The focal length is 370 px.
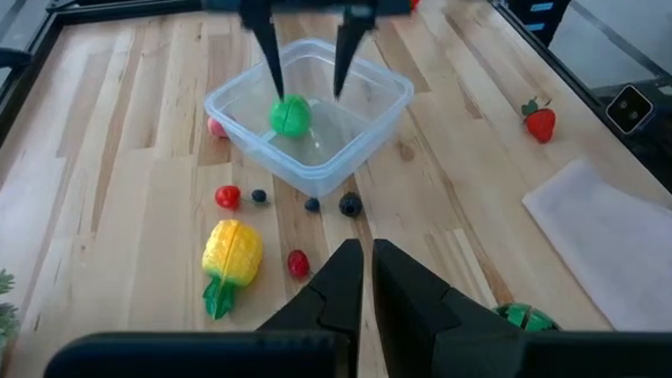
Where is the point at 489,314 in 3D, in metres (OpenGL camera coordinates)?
(0.026, -0.022, -0.063)

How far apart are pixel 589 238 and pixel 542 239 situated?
1.62 inches

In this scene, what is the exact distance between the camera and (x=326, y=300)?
0.067 m

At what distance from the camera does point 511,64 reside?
0.531 meters

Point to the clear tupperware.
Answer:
(373, 120)

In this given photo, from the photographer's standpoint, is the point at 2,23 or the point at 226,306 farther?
the point at 2,23

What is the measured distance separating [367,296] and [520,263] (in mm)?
146

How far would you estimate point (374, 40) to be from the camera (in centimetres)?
58.1

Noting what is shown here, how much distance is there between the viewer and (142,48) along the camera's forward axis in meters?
0.579

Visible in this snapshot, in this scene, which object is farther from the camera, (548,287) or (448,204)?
(448,204)

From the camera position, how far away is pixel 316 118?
18.45 inches

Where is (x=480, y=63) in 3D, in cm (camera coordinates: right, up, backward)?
(21.0, 18.2, -53.6)

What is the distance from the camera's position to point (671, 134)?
0.405 meters

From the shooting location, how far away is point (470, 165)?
1.357 ft

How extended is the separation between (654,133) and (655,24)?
2326 mm

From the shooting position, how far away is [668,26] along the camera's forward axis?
1.991 m

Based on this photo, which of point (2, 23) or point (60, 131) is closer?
point (60, 131)

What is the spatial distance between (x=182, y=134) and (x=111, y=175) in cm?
9.1
